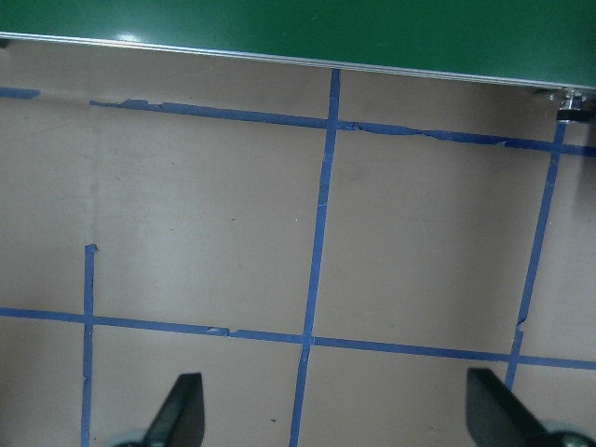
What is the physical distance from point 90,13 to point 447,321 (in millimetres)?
464

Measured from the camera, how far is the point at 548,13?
367 mm

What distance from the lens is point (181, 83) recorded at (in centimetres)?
44.0

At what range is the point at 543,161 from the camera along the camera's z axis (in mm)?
456

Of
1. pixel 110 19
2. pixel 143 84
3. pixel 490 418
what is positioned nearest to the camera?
pixel 490 418

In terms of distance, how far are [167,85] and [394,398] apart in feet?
1.400

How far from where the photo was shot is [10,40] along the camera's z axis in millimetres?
431

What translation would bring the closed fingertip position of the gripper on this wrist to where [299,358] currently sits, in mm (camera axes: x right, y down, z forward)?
(-12, 97, 335)

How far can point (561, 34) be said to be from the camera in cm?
36.9

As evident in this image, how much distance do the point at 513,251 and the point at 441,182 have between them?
0.112 m

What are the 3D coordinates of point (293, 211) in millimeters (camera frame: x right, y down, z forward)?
(-7, -13, 465)

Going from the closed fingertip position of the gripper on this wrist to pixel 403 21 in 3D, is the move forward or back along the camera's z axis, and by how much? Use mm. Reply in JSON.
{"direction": "forward", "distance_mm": 206}

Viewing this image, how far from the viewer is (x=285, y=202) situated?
1.518 feet

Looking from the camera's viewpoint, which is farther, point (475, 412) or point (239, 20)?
point (239, 20)

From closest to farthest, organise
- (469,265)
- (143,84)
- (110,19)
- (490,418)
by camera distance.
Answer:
(490,418) < (110,19) < (143,84) < (469,265)

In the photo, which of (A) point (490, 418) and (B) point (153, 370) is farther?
(B) point (153, 370)

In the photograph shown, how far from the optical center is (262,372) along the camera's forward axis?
1.632ft

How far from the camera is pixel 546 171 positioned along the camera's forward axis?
18.03 inches

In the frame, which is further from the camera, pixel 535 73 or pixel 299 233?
pixel 299 233

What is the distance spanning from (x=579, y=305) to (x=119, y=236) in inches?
20.31

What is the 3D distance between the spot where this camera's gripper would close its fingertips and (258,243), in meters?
0.318

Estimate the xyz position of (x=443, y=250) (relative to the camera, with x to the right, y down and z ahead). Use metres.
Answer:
(0.157, 0.029, 0.473)

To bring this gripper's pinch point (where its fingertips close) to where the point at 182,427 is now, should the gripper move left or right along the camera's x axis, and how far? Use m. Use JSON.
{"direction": "left", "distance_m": 0.045}

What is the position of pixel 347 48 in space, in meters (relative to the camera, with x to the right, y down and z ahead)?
(0.041, -0.149, 0.368)

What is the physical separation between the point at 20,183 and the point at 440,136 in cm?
44.6

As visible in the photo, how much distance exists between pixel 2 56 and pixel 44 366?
0.339m

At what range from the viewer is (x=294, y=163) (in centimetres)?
45.6
